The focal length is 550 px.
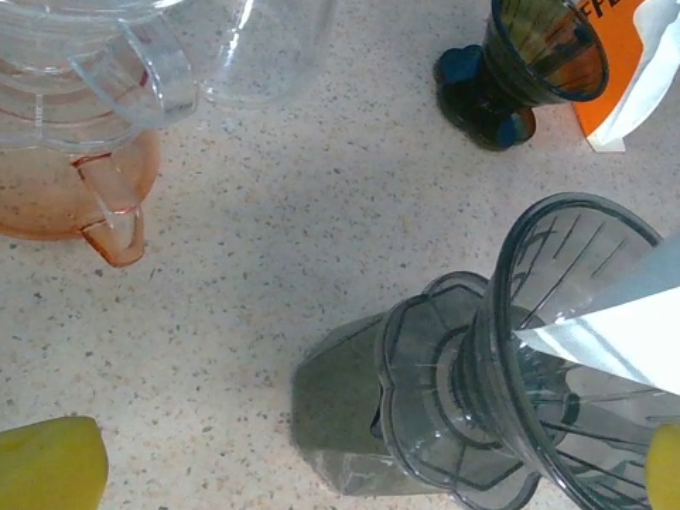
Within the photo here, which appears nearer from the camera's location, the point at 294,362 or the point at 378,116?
the point at 294,362

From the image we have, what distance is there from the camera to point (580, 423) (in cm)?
19.3

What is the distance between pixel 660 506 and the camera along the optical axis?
87mm

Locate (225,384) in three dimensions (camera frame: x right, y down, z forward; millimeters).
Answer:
(-57, 65, 280)

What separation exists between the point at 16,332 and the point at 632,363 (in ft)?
0.81

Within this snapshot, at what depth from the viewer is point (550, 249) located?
0.623 ft

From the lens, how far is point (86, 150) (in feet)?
0.67

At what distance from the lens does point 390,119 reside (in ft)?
1.29

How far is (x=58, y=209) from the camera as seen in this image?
0.910 ft

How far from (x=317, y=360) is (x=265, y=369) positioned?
0.03m

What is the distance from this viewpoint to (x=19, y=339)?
25.0 cm

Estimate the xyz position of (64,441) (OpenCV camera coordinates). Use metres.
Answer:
(-0.042, 0.028, 0.085)

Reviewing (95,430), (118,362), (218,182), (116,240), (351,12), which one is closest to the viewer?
(95,430)

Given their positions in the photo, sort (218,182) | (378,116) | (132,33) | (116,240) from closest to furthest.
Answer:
(132,33), (116,240), (218,182), (378,116)

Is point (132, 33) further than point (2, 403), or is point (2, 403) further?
point (2, 403)

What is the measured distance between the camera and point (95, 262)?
0.28 metres

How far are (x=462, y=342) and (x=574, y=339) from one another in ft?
0.20

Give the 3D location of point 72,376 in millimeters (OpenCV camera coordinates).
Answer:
(-121, 55, 254)

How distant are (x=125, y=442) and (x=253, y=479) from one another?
2.47 inches

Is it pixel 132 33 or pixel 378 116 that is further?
pixel 378 116

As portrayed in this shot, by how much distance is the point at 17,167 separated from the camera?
0.28 meters

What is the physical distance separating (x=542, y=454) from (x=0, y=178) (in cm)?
26.8

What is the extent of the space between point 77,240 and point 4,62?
10.1 centimetres
